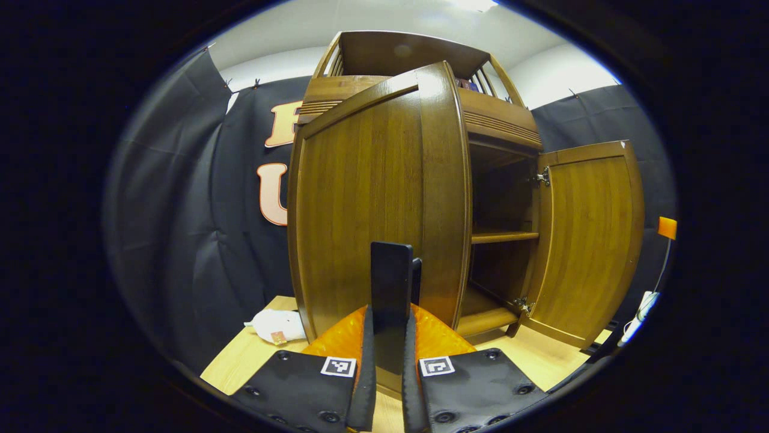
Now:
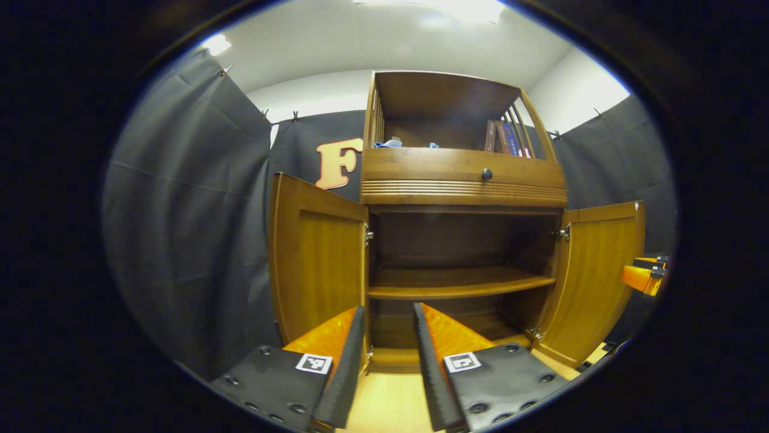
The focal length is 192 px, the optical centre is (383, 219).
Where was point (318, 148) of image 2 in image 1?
[273, 109]
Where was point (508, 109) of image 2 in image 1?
[476, 72]
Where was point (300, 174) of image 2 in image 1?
[251, 134]
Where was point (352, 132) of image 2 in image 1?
hidden
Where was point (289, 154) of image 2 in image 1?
[244, 118]
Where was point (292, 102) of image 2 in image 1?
[257, 73]
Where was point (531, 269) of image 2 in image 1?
[506, 225]
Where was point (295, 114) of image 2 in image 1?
[257, 81]
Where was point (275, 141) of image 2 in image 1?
[232, 107]
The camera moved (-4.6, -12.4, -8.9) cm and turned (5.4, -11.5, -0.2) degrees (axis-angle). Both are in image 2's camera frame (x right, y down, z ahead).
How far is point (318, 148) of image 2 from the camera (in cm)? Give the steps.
In image 1: (273, 109)
Lens distortion: too large to triangulate
Depth by eye: about 97.9 cm
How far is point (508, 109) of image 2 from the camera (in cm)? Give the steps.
In image 1: (476, 72)
Lens distortion: too large to triangulate
Depth by eye: about 58.2 cm
